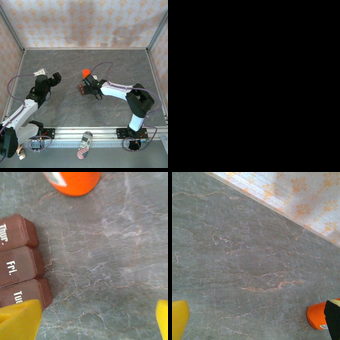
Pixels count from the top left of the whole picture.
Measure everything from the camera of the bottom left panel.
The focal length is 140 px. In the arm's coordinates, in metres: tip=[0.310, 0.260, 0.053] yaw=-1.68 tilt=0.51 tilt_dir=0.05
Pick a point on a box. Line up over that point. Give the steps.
Box: pixel (15, 266)
Spot straight below the gripper: (102, 293)
Gap right in the picture ≈ -0.072 m
Gap up in the picture ≈ 0.025 m
Picture right, in the arm's axes = (cos(yaw), sin(yaw)) = (cos(-1.68), sin(-1.68)) = (-0.109, -0.994)
Picture up, in the arm's axes = (-sin(yaw), cos(yaw)) = (0.994, -0.109)
Move = gap right · picture right + gap up · picture up = -0.072 · (-0.109, -0.994) + 0.025 · (0.994, -0.109) = (0.033, 0.069) m
New position = tip + move = (0.310, 0.260) + (0.033, 0.069) = (0.343, 0.329) m
Distance to move = √(0.033² + 0.069²) = 0.076 m
Lined up before moving (within 0.02 m)? 0.076 ≥ 0.02, so no
